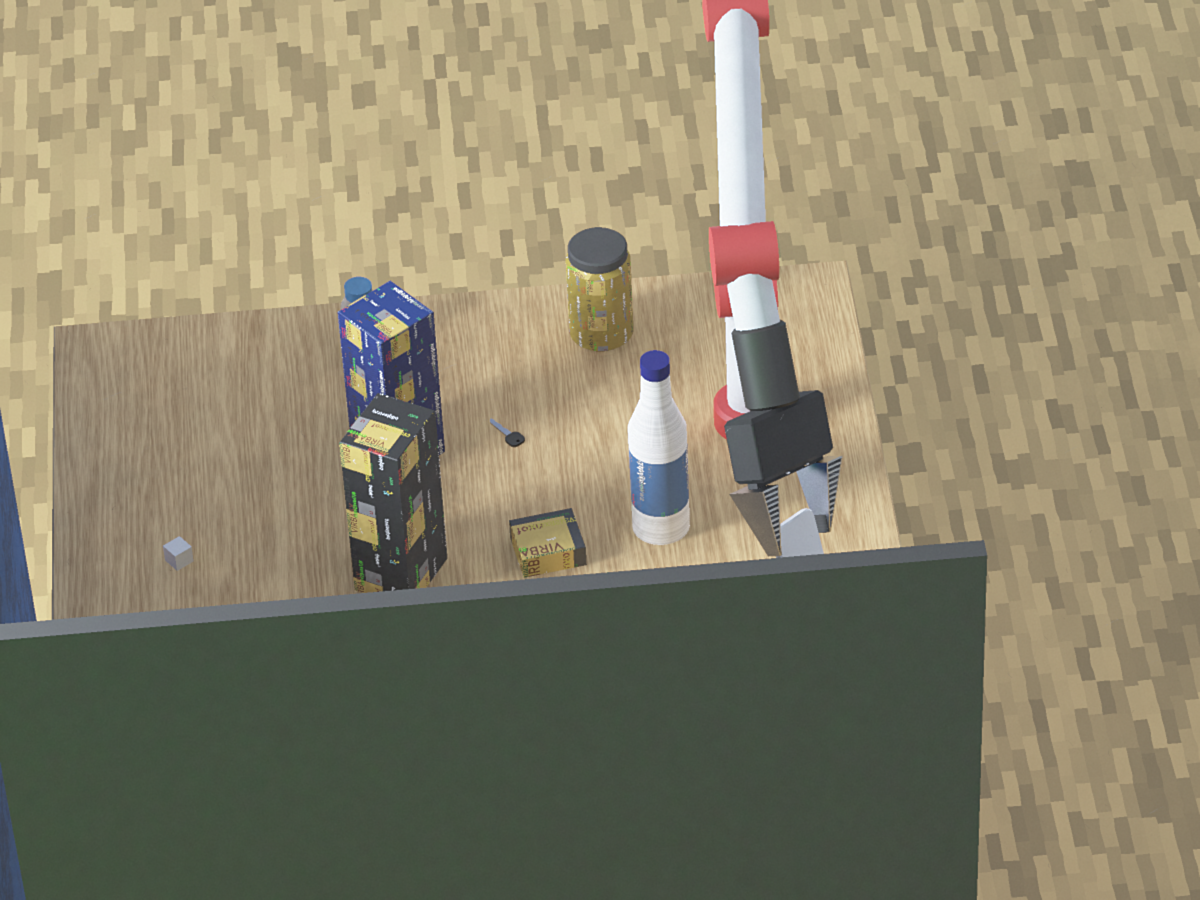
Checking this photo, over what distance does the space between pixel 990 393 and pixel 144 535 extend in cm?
165.2

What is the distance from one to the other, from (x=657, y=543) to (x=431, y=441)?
0.935 feet

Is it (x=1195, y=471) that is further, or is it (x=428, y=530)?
(x=1195, y=471)

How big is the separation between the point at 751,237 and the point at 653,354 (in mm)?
315

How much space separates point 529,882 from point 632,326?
33.44 inches

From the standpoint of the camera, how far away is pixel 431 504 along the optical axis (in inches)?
182.33

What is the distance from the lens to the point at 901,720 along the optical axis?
4.191 m

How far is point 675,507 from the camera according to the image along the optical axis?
4687 mm

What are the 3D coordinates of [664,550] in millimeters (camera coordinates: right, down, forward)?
(67, 104, 4711)

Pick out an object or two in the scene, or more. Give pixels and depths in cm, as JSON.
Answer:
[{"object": "key", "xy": [510, 436], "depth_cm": 484.1}, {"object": "box", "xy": [547, 542], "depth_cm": 468.6}]

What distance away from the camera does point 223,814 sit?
420.0 cm

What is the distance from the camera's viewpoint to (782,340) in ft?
14.186

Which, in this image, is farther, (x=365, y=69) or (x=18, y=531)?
(x=365, y=69)

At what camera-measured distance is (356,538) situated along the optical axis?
15.181 feet

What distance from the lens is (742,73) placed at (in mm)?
4441

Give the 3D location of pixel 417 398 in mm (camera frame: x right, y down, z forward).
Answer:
(-191, -54, 4752)

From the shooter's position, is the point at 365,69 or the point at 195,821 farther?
the point at 365,69

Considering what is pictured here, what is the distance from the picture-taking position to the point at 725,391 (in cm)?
483.4
